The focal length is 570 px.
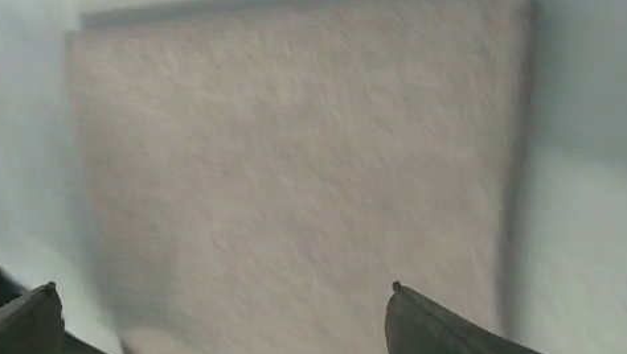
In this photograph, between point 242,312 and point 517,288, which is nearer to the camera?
point 517,288

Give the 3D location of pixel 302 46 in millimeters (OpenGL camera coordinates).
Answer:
(-5, 46, -212)

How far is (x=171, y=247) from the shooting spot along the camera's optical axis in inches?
12.00

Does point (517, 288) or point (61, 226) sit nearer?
point (517, 288)

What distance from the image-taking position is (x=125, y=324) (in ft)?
1.178

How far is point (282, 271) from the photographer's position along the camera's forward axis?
249mm

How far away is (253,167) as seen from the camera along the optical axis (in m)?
0.244

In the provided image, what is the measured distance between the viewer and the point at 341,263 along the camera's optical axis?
22.5cm

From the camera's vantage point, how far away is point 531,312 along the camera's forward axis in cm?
18.1

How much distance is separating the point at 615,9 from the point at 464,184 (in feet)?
0.195

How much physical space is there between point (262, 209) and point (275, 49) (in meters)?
0.068

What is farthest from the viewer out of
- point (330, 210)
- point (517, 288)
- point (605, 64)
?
point (330, 210)

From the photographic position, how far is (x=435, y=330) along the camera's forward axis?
4.60 inches

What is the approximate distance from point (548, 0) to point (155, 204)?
21.3 centimetres

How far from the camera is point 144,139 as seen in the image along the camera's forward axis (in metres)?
0.292

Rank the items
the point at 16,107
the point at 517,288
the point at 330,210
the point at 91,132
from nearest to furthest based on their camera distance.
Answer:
the point at 517,288
the point at 330,210
the point at 91,132
the point at 16,107

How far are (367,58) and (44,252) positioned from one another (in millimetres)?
372

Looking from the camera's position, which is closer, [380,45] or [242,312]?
[380,45]

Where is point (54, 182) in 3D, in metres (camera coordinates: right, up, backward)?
(-0.191, -0.004, -0.400)

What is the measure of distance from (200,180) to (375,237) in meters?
0.099

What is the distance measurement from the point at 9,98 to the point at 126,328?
0.657 feet

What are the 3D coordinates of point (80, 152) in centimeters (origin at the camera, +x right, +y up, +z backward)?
(-14.6, 1.6, -34.3)

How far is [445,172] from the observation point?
18.8cm
